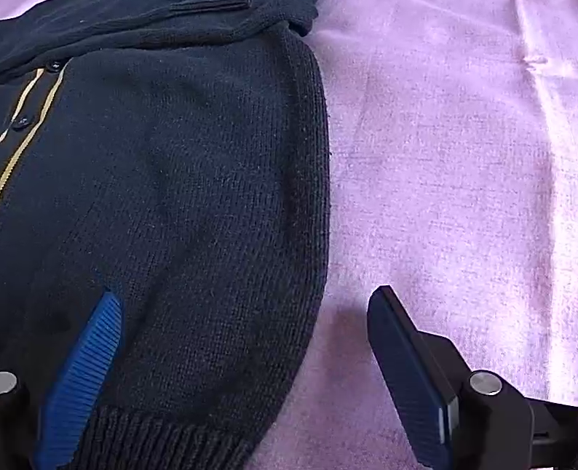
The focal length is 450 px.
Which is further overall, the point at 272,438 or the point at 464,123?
the point at 464,123

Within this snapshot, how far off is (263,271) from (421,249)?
50 mm

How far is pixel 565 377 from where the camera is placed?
0.335ft

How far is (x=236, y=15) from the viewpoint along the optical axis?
25.7 cm

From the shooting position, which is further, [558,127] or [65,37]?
[65,37]

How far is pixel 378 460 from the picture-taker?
0.105 metres

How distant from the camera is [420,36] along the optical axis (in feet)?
0.678

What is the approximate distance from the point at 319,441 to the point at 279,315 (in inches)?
1.54

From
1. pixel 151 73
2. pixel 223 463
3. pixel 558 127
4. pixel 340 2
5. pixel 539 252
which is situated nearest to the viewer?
pixel 223 463

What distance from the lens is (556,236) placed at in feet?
0.411

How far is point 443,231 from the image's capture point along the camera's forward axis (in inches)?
5.52

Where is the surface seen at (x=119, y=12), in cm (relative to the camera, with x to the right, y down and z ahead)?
(-12.0, -15.7, 27.4)

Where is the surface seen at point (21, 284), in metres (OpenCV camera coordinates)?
(-0.103, 0.022, 0.151)

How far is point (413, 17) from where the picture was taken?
0.725ft

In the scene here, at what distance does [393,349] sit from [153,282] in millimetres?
85

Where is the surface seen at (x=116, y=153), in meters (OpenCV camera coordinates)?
(-0.081, -0.037, 0.197)

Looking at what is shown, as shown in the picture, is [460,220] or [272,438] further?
[460,220]

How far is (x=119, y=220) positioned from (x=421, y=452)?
0.139 m

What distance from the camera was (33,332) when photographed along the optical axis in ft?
0.452

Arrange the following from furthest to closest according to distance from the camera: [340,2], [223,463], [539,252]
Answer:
[340,2] > [539,252] > [223,463]

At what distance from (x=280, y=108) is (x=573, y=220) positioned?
12.7cm

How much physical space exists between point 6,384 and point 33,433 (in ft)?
0.043

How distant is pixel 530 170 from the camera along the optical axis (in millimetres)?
143
